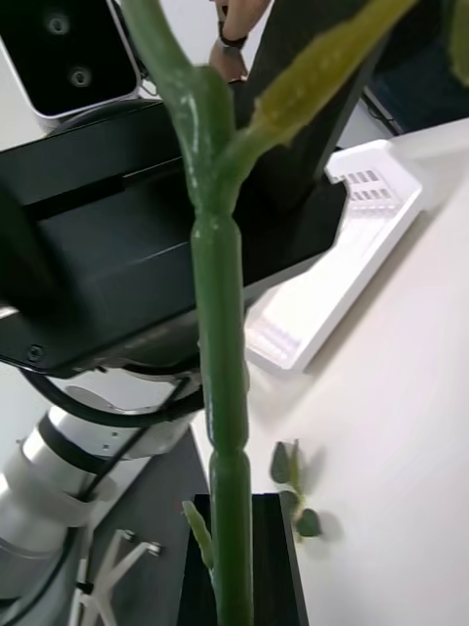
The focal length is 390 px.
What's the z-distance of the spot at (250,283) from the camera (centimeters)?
11.0 cm

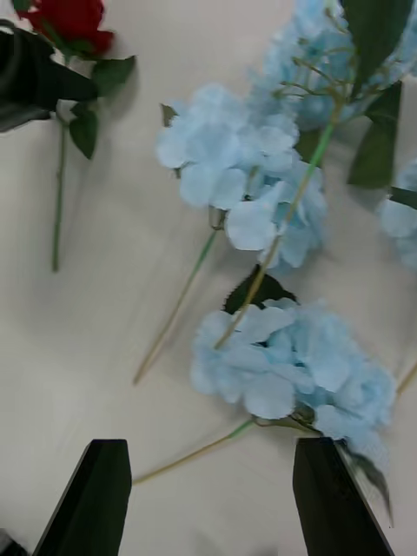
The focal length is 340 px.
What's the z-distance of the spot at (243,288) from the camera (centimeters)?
32.8 cm

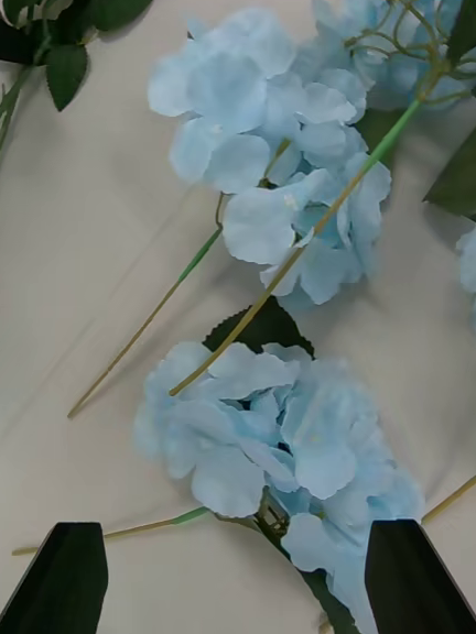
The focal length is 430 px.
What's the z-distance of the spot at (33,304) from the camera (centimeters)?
34.4 cm

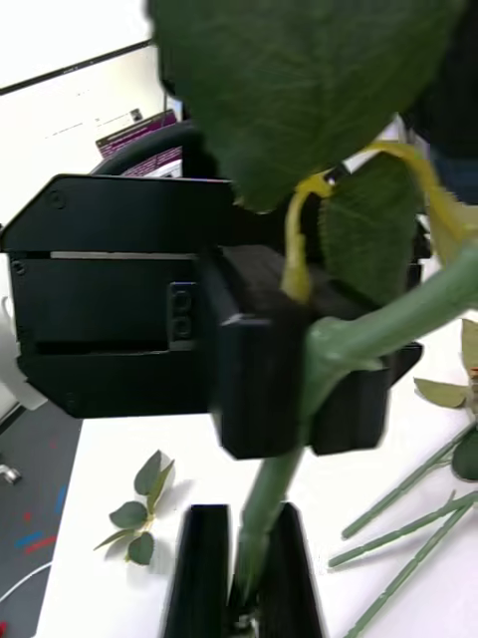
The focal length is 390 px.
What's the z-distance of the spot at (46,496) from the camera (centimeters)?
168.5 cm

